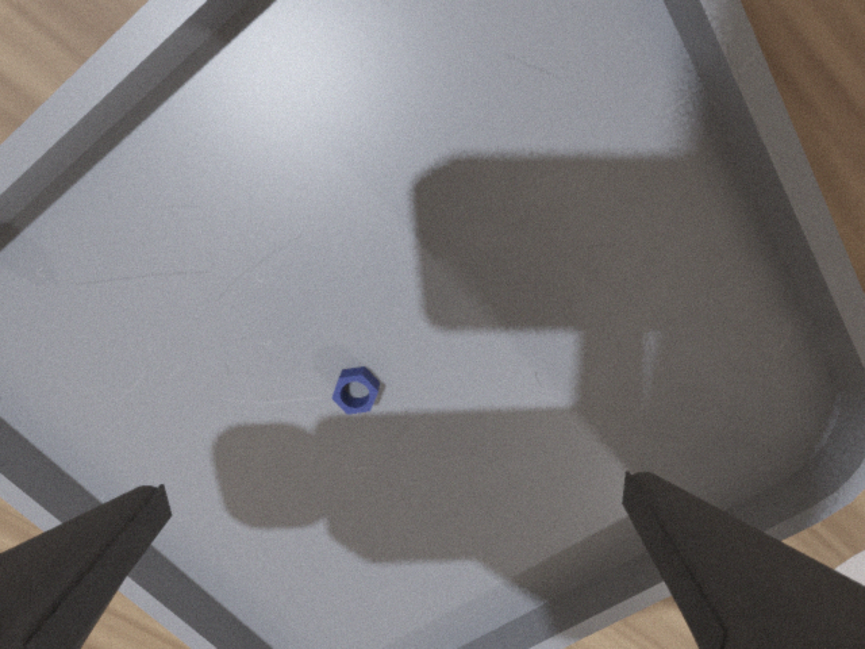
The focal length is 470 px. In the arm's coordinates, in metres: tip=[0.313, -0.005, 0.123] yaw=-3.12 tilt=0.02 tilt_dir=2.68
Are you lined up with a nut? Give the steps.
Nut: at (356, 402)
Spot straight below the gripper: (402, 404)
Offset right in the image ≈ -0.011 m
Offset up in the image ≈ 0.002 m
Image right, in the arm's axes = (cos(yaw), sin(yaw)) = (cos(-3.12), sin(-3.12)) = (-1.000, -0.022)
Image up, in the arm's axes = (-sin(yaw), cos(yaw)) = (0.022, -1.000)
Move = offset right * image right + offset up * image up = -0.011 * (-1.000, -0.022) + 0.002 * (0.022, -1.000) = (0.011, -0.002) m
Target = tip + move = (0.313, -0.005) + (0.011, -0.002) = (0.324, -0.007) m
Length of the move = sqrt(0.011^2 + (-0.002)^2) = 0.011 m
Lined up (within 0.02 m)? 0.011 < 0.02, so yes
